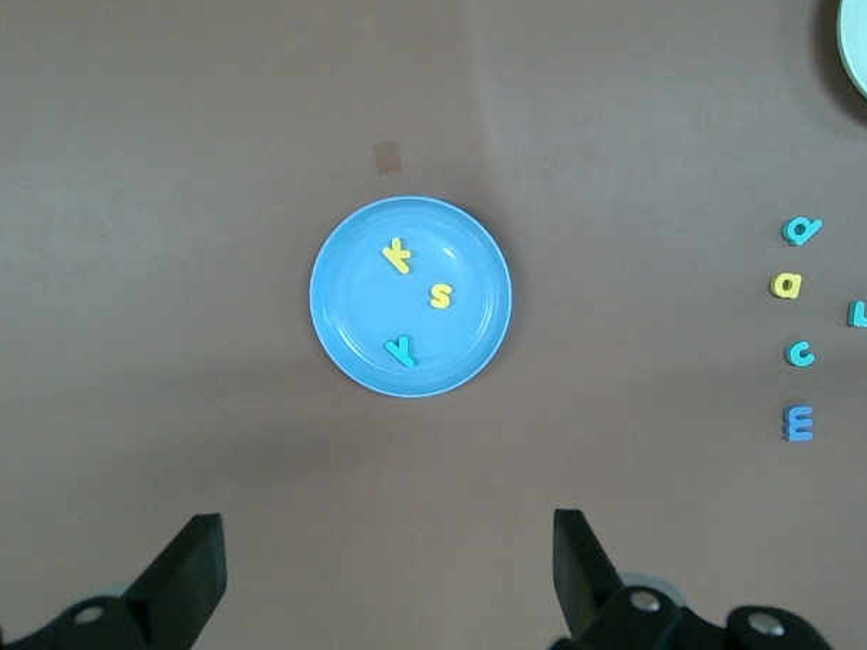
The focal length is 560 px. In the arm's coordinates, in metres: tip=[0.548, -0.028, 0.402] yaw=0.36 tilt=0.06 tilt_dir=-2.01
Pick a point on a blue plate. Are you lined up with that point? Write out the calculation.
Blue plate: pixel (414, 323)
Going straight down, the gripper lands at: (432, 322)
Error right in the image ≈ -0.018 m
Error up in the image ≈ -0.001 m
Image right, in the arm's axes = (cos(yaw), sin(yaw)) = (cos(0.36), sin(0.36)) = (0.936, 0.352)
Image up, in the arm's axes = (-sin(yaw), cos(yaw)) = (-0.352, 0.936)
Move = error right * image right + error up * image up = -0.018 * (0.936, 0.352) + (-0.001) * (-0.352, 0.936) = (-0.016, -0.007) m
Target = tip + move = (0.548, -0.028) + (-0.016, -0.007) = (0.532, -0.035) m
Distance to move = sqrt((-0.016)^2 + (-0.007)^2) = 0.017 m
Lined up (within 0.02 m)? 0.017 < 0.02, so yes
